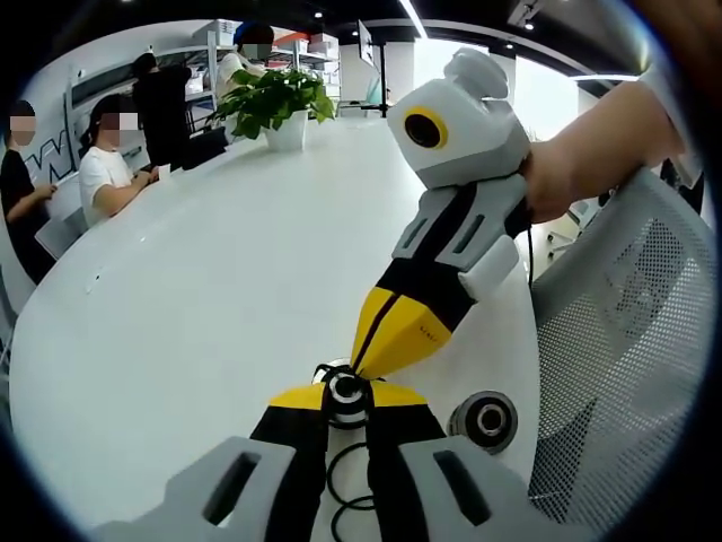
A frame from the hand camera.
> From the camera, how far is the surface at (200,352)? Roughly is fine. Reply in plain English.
The z-distance from the camera to the surface at (200,352) is 6 inches.
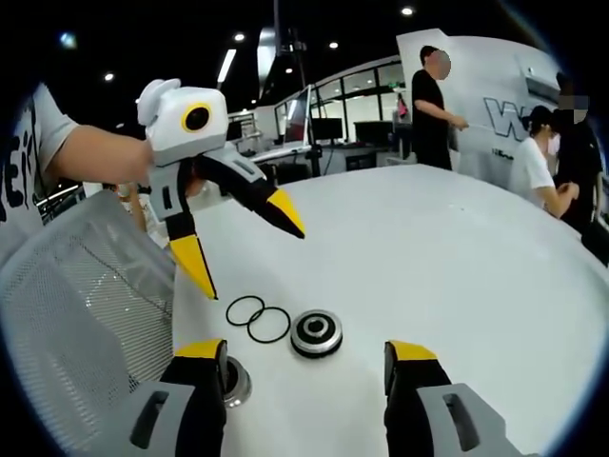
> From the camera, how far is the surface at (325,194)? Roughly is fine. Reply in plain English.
The z-distance from the camera to the surface at (325,194) is 19 inches.
